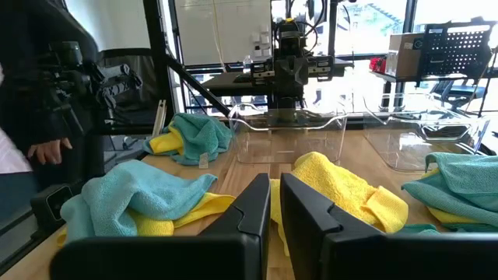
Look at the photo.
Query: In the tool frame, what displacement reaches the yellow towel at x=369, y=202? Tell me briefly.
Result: Go 5.0 inches right, 4.7 inches down and 6.2 inches forward.
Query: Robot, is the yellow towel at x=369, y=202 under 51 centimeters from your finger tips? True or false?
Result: true
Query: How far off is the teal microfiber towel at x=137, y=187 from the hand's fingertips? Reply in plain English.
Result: Straight-line range from the fingertips to the teal microfiber towel at x=137, y=187: 10.1 inches.
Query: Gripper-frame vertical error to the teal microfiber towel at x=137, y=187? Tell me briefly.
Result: The gripper should go 4.3 inches down.
